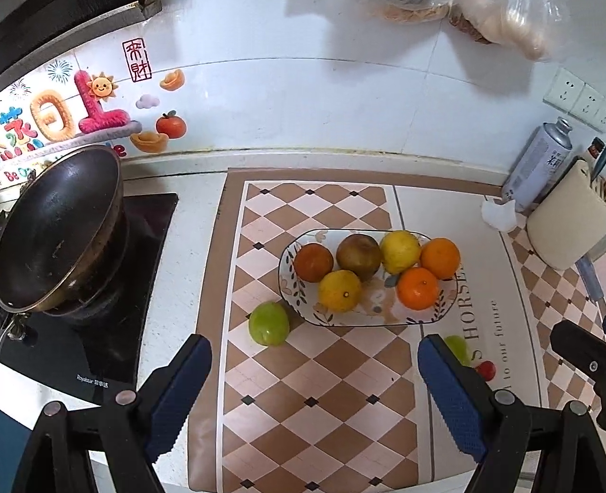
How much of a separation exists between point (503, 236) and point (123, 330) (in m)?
0.72

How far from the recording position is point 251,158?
1.776ft

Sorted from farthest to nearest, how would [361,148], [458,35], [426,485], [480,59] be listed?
[361,148] → [480,59] → [458,35] → [426,485]

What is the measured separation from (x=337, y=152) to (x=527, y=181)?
41.3 centimetres

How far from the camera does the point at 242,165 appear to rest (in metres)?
0.55

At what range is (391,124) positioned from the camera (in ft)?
1.58

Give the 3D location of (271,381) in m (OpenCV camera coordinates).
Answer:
(-0.043, 0.179, 0.357)

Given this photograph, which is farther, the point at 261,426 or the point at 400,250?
the point at 400,250

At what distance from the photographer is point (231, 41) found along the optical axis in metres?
0.35

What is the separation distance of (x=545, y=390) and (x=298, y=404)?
1.414 feet

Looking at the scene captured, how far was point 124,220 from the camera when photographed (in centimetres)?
41.5

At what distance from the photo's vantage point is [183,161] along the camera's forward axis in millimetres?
534

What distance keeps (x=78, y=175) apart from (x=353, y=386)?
1.896 feet

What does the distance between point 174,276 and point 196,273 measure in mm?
37

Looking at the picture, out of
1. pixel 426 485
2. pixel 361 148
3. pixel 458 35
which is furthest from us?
pixel 361 148

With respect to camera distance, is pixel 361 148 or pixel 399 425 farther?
pixel 361 148

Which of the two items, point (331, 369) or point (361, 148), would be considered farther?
point (361, 148)

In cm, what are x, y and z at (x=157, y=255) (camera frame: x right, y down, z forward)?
(-25.0, 1.3, 45.4)

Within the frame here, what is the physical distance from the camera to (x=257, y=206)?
515 millimetres

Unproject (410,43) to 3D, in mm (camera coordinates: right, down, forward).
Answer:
(160, -311, 340)

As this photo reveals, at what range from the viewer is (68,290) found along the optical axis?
11.11 inches

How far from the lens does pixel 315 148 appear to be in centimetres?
53.8

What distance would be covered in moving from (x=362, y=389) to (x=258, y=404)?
0.461ft
